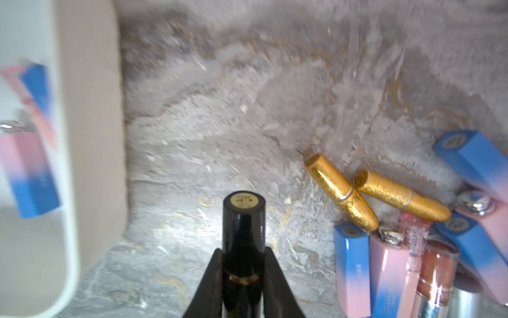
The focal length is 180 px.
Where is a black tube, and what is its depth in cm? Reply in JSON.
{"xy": [244, 203], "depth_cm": 8.1}
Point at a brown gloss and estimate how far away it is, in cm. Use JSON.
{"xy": [441, 253], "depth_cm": 14.4}
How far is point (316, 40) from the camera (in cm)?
14.4
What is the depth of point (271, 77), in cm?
15.0
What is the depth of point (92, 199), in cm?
11.7
